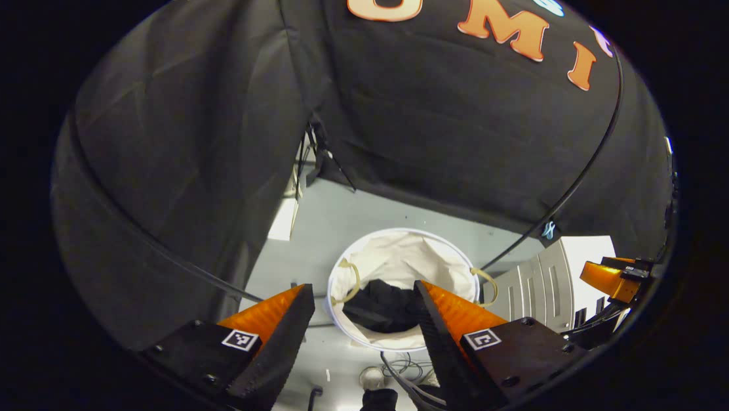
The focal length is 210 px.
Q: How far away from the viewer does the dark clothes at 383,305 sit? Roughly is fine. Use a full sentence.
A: The camera is separated from the dark clothes at 383,305 by 76 cm.
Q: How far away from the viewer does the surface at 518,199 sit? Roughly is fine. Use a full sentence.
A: The camera is separated from the surface at 518,199 by 99 cm.
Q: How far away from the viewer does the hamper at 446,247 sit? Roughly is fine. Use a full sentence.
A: The camera is separated from the hamper at 446,247 by 56 cm.
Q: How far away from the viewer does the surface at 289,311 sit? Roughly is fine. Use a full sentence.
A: The camera is separated from the surface at 289,311 by 11 cm.
